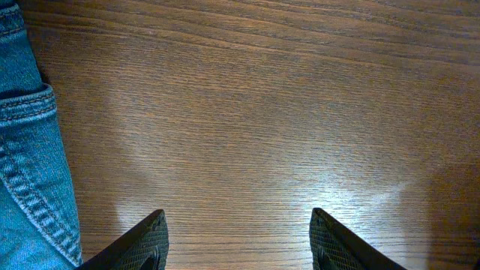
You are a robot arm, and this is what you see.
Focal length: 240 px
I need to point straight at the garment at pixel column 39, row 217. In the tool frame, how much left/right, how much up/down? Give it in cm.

left 11.7 centimetres, down 3.3 centimetres

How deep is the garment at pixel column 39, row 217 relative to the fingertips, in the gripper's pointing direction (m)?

0.035 metres

